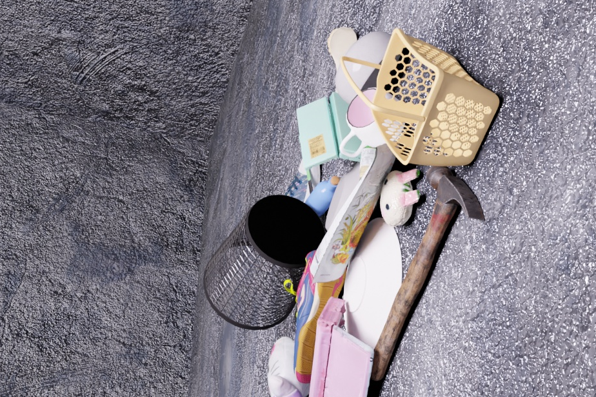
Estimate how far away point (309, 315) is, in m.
1.05
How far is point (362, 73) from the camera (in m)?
0.96
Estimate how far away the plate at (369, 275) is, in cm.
96.8
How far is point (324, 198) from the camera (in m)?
1.19
